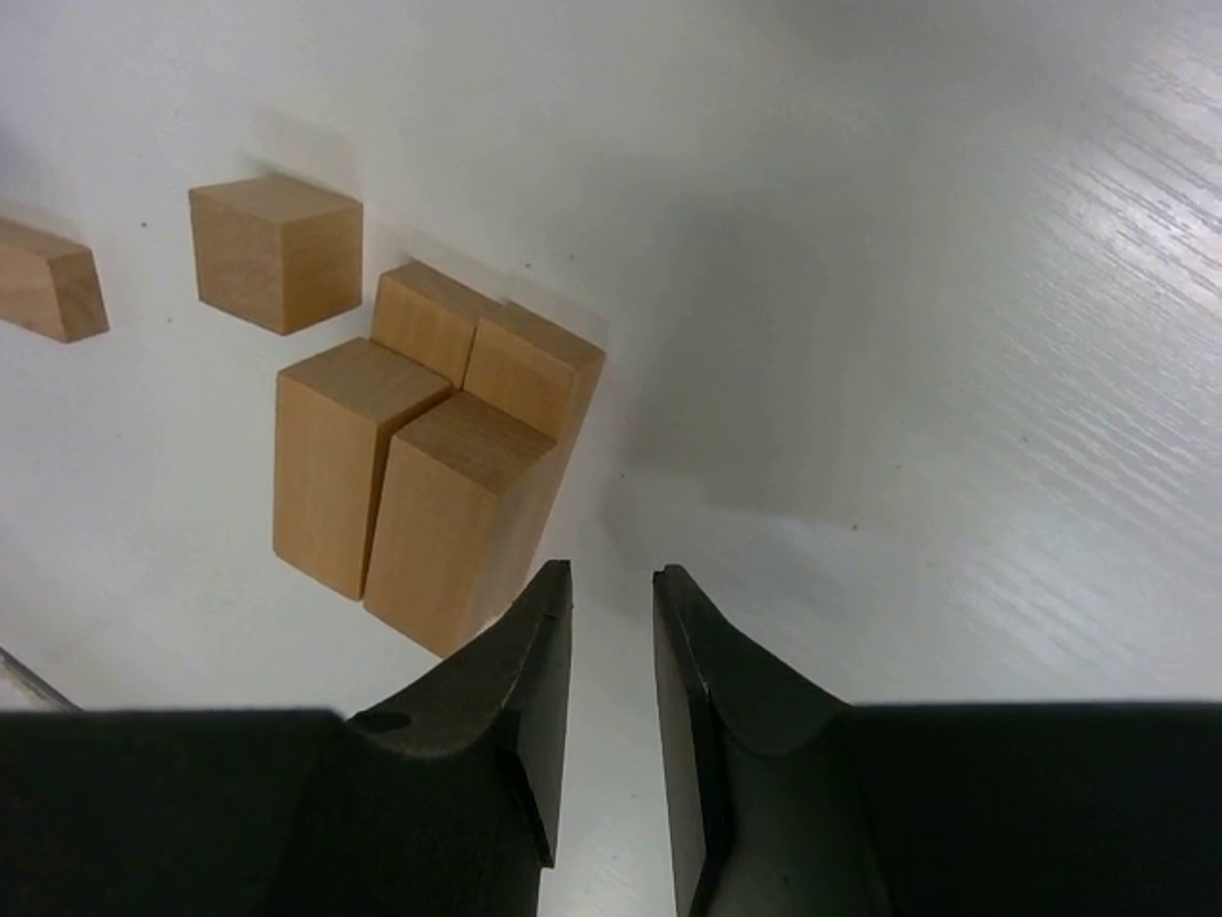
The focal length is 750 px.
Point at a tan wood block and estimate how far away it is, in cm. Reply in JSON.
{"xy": [48, 272], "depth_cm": 20.1}
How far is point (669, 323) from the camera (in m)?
0.150
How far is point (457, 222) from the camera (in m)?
0.159
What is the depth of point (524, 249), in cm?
15.5
